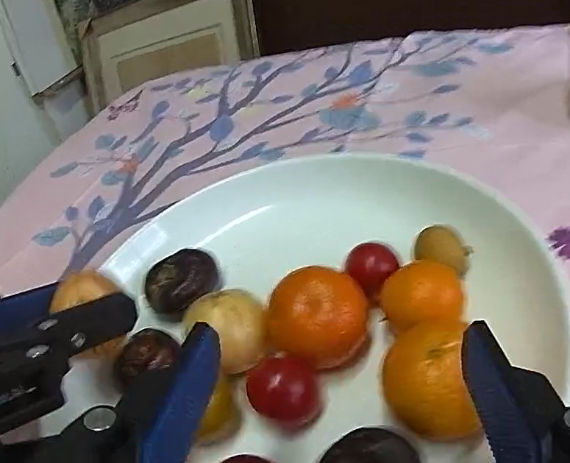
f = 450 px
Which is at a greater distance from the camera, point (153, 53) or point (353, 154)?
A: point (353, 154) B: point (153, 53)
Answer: B: point (153, 53)
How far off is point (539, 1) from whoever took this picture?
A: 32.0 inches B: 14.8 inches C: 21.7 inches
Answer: A: 32.0 inches
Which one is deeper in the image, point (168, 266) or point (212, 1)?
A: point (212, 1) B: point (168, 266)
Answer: A: point (212, 1)
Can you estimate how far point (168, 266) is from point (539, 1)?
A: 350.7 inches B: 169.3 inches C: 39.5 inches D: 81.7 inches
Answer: C: 39.5 inches
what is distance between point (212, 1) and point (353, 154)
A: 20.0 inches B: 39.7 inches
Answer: B: 39.7 inches
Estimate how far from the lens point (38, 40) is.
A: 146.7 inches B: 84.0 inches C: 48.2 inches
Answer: C: 48.2 inches
